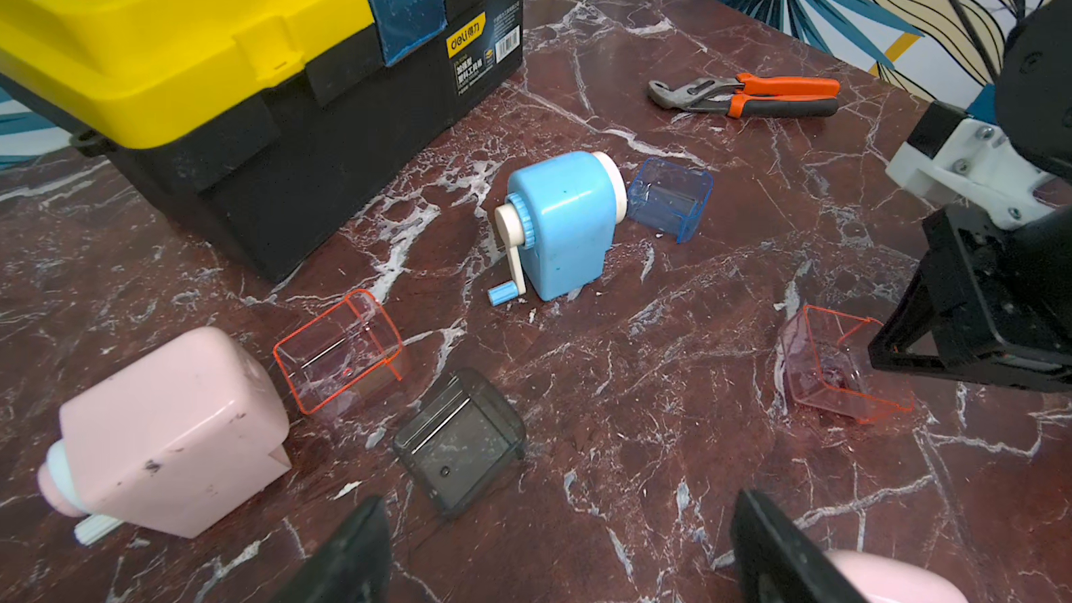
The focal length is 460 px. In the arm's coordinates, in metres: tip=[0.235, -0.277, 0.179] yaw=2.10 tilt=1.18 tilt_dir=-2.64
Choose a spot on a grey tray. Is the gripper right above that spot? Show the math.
Grey tray: pixel (458, 441)
Going straight down, the gripper lands at: (539, 601)
Error right in the picture: about -0.050 m
Error up in the picture: about 0.071 m
Picture right, in the arm's axes = (cos(yaw), sin(yaw)) = (cos(2.10), sin(2.10)) = (-0.505, 0.863)
Picture up, in the arm's axes = (-sin(yaw), cos(yaw)) = (-0.863, -0.505)
Move = error right * picture right + error up * picture up = -0.050 * (-0.505, 0.863) + 0.071 * (-0.863, -0.505) = (-0.036, -0.079) m
Target = tip + move = (0.235, -0.277) + (-0.036, -0.079) = (0.199, -0.356) m
Distance to move = sqrt((-0.036)^2 + (-0.079)^2) = 0.087 m
Lined up (within 0.02 m)? 0.087 >= 0.02, so no
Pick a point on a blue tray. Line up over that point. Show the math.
Blue tray: pixel (673, 199)
Going straight down, the gripper lands at: (539, 601)
Error right in the picture: about 0.106 m
Error up in the picture: about 0.262 m
Picture right, in the arm's axes = (cos(yaw), sin(yaw)) = (cos(2.10), sin(2.10)) = (-0.505, 0.863)
Picture up, in the arm's axes = (-sin(yaw), cos(yaw)) = (-0.863, -0.505)
Move = error right * picture right + error up * picture up = 0.106 * (-0.505, 0.863) + 0.262 * (-0.863, -0.505) = (-0.280, -0.041) m
Target = tip + move = (0.235, -0.277) + (-0.280, -0.041) = (-0.045, -0.318) m
Distance to move = sqrt((-0.280)^2 + (-0.041)^2) = 0.283 m
Already lined up (within 0.02 m)? 0.283 >= 0.02, so no
